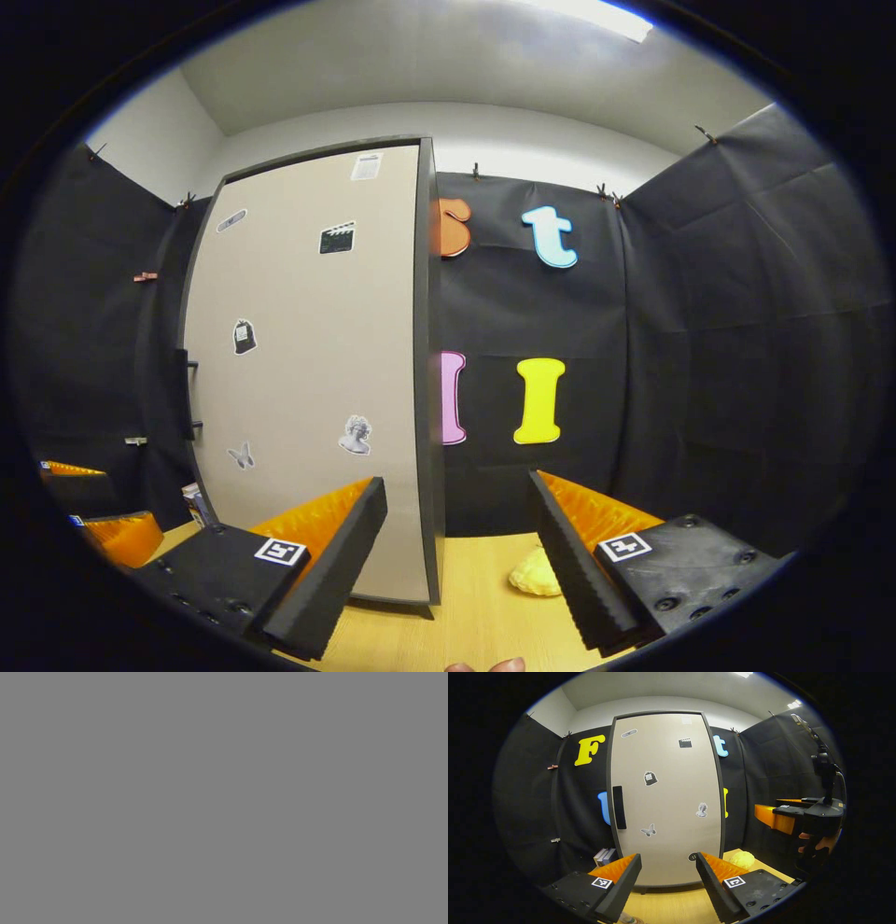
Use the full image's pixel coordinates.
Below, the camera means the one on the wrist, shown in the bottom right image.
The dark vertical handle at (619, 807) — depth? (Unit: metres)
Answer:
The distance from the camera to the dark vertical handle at (619, 807) is 0.328 metres.
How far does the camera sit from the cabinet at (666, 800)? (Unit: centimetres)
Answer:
The estimated depth of the cabinet at (666, 800) from the camera is 36.7 centimetres.
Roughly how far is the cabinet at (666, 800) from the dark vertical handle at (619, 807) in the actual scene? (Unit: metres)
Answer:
The segment joining the cabinet at (666, 800) and the dark vertical handle at (619, 807) has a length of 0.147 metres.
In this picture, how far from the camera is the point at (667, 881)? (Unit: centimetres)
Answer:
The distance from the camera to the point at (667, 881) is 37.0 centimetres.
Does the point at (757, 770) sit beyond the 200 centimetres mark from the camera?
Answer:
No
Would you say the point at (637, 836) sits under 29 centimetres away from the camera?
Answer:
No
